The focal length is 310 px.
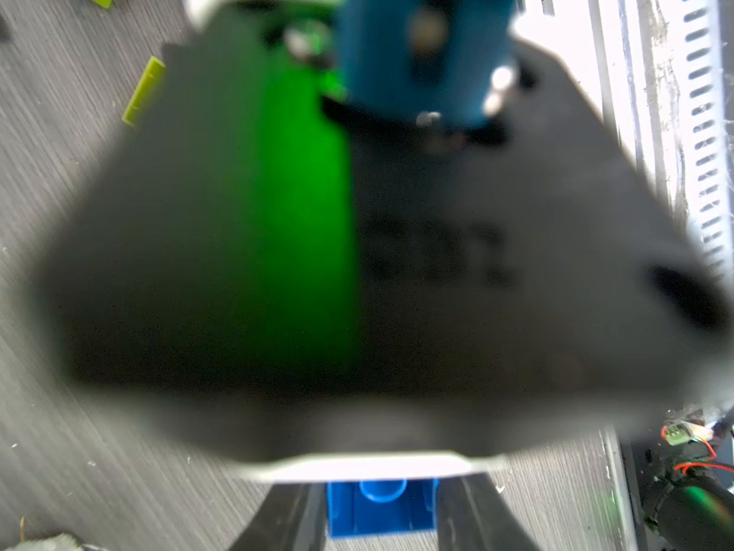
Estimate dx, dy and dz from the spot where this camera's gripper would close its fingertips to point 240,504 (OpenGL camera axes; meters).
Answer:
(-0.093, -0.104, -0.129)

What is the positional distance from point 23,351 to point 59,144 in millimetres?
114

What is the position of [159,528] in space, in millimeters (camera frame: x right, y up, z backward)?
(-142, -162, -222)

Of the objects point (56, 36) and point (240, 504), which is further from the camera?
point (240, 504)

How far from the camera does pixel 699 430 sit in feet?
0.72

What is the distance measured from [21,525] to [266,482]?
153 millimetres

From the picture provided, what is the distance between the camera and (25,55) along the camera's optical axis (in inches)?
6.12

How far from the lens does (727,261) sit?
22.5 cm

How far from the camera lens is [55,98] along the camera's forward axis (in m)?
0.16

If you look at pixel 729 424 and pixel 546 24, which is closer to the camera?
pixel 546 24

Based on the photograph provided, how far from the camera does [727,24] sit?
186 mm

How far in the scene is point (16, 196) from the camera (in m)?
0.17

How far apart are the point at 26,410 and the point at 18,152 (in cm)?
14.1

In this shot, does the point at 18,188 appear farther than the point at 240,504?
No

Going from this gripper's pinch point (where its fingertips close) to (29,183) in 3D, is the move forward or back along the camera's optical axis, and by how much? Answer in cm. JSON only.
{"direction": "forward", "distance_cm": 7.1}

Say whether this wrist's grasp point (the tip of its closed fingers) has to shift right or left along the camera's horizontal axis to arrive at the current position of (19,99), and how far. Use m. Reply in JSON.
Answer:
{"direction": "left", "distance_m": 0.180}

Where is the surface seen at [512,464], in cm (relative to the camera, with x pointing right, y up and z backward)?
(11.6, -14.1, -24.7)

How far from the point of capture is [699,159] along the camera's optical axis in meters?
0.20

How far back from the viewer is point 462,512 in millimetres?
63

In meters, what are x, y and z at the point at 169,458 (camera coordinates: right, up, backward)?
(-0.131, -0.113, -0.212)

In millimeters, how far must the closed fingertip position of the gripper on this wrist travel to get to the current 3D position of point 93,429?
208

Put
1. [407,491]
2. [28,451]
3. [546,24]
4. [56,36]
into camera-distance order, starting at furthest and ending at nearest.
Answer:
[28,451], [546,24], [56,36], [407,491]

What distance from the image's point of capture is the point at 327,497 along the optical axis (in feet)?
0.30

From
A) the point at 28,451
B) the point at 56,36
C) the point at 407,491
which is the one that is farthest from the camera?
the point at 28,451

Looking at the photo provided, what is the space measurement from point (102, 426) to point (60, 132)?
16.3 cm

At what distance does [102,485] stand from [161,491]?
0.115 feet

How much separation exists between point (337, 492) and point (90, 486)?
215 mm
